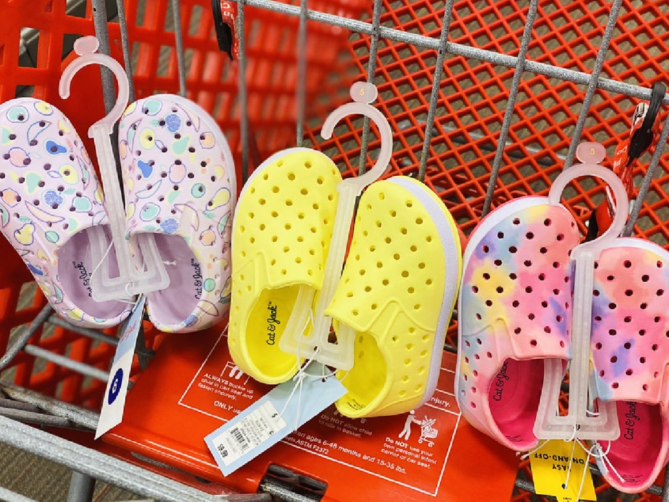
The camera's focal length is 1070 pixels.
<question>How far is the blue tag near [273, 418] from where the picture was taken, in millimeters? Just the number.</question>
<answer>587</answer>
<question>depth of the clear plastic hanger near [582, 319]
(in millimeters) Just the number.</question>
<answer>551</answer>
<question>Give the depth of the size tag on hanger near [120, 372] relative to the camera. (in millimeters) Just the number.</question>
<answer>589</answer>
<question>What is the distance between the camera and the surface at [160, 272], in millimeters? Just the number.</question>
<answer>610</answer>
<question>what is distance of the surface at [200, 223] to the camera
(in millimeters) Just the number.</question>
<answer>592</answer>
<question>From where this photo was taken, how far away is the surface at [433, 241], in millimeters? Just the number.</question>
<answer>550</answer>
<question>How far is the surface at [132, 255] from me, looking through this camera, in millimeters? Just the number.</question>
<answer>608</answer>
